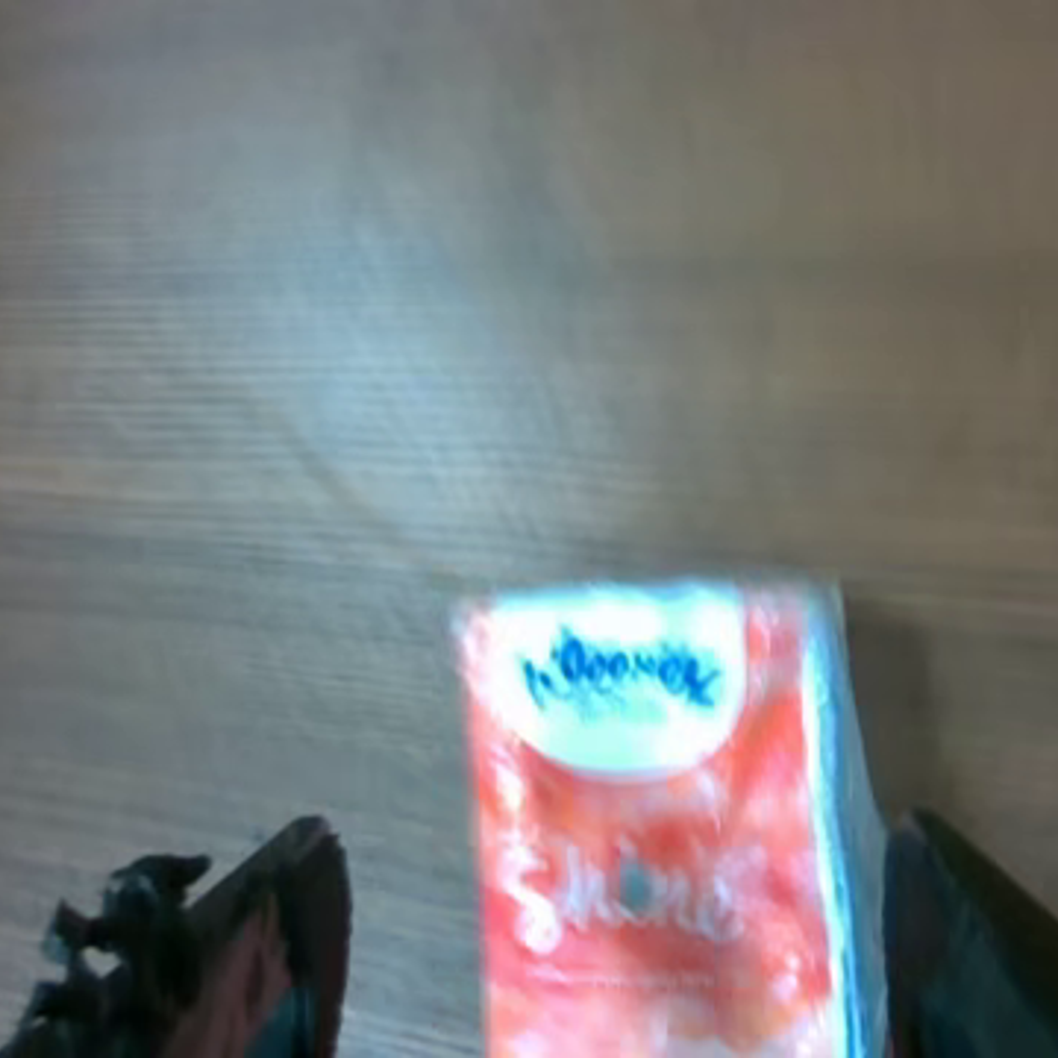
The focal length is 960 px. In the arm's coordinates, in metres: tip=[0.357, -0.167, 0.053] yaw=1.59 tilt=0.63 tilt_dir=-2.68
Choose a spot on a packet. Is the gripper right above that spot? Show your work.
Packet: at (674, 806)
Where the gripper would land: (687, 809)
Error right in the image ~ -0.002 m
Error up in the image ~ 0.001 m
Image right, in the arm's axes = (cos(yaw), sin(yaw)) = (cos(1.59), sin(1.59)) = (-0.019, 1.000)
Image up, in the arm's axes = (-sin(yaw), cos(yaw)) = (-1.000, -0.019)
Move = error right * image right + error up * image up = -0.002 * (-0.019, 1.000) + 0.001 * (-1.000, -0.019) = (-0.001, -0.002) m
Goal = tip + move = (0.357, -0.167) + (-0.001, -0.002) = (0.356, -0.169) m
Length of the move = sqrt((-0.001)**2 + (-0.002)**2) = 0.002 m
Lined up (within 0.02 m)? 0.002 < 0.02, so yes
